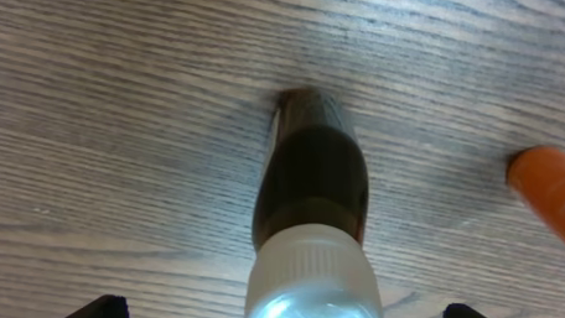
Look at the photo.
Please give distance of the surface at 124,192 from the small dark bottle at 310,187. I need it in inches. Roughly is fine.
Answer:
5
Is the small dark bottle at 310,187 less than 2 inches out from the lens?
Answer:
No
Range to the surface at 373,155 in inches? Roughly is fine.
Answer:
7
